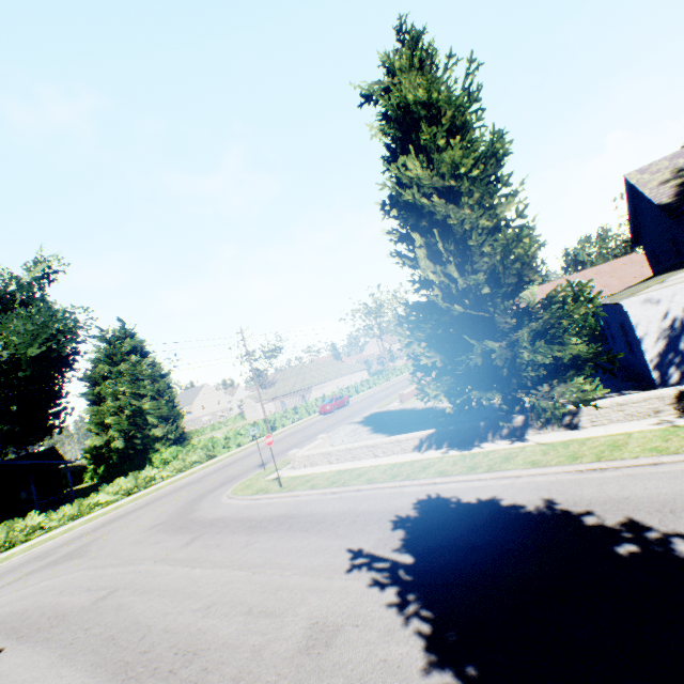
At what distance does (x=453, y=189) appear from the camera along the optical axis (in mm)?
11695

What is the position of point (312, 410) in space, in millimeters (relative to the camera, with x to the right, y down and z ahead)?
(-3736, 8762, 43469)

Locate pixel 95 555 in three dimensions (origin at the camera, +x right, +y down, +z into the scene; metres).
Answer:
(-9.85, 8.52, 13.67)

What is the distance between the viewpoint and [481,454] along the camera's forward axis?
1127 centimetres

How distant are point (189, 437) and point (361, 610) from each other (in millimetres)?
40218

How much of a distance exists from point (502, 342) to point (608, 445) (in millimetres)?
4497

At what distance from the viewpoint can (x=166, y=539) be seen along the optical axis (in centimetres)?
1297

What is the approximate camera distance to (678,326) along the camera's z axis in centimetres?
1207

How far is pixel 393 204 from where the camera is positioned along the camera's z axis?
13.5 m

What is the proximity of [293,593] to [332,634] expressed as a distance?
1.72 m

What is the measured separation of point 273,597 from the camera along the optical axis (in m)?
7.10

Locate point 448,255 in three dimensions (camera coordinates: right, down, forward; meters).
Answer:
(3.86, -3.13, 12.43)

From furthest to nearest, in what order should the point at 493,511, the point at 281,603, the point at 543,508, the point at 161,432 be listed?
the point at 161,432
the point at 493,511
the point at 543,508
the point at 281,603

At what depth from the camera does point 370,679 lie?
458 centimetres

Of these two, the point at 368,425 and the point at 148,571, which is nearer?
the point at 148,571

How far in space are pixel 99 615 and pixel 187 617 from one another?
3.26 m

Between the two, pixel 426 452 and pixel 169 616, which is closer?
pixel 169 616

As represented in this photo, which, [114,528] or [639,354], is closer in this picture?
[639,354]

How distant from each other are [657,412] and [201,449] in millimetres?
31267

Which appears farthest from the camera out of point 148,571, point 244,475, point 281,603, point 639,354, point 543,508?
point 244,475

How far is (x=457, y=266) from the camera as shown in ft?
41.4

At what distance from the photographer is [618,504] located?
663 centimetres

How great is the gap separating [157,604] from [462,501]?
25.9 feet
